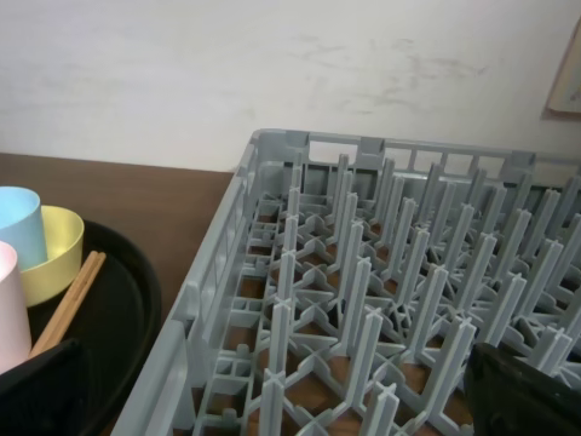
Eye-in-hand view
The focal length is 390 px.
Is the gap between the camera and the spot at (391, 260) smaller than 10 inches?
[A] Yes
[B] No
[B] No
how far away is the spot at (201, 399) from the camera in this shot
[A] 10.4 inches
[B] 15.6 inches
[A] 10.4 inches
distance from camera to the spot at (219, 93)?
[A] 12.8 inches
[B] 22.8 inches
[B] 22.8 inches
